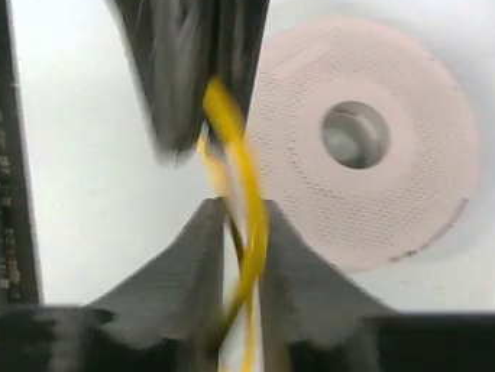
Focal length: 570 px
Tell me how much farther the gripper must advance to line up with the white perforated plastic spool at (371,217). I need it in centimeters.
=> 13.8 centimeters
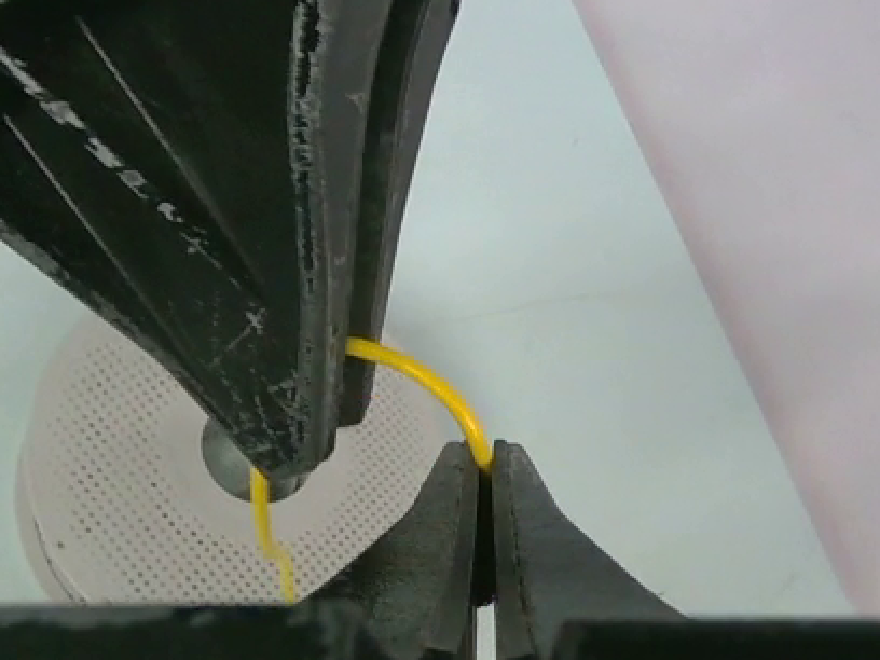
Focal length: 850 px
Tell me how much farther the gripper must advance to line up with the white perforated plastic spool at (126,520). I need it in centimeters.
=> 9.2 centimeters
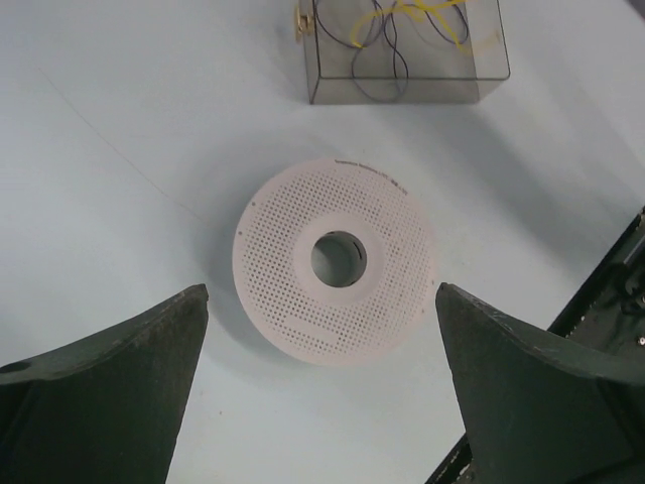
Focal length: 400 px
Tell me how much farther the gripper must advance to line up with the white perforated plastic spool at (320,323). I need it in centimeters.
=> 9.5 centimeters
